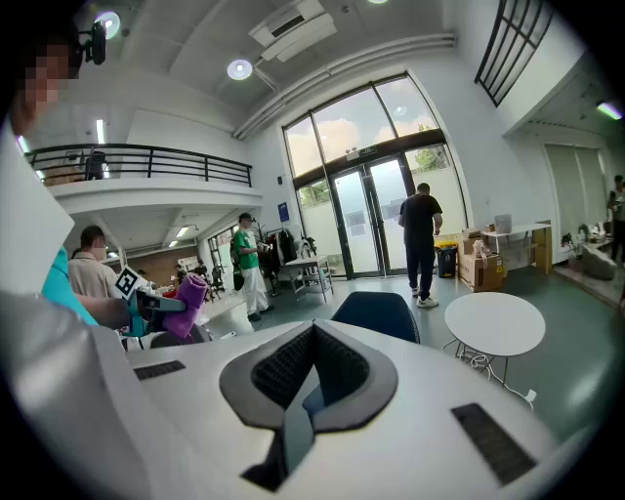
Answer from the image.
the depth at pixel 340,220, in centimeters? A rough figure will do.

That's 318 centimeters.

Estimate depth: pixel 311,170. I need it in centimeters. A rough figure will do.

That's 326 centimeters.

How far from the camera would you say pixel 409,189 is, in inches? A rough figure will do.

It's roughly 95 inches from the lens.

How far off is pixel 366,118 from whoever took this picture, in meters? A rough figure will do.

About 2.48 meters from the camera.

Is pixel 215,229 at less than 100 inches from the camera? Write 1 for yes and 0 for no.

0

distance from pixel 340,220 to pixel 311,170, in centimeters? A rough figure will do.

About 140 centimeters.

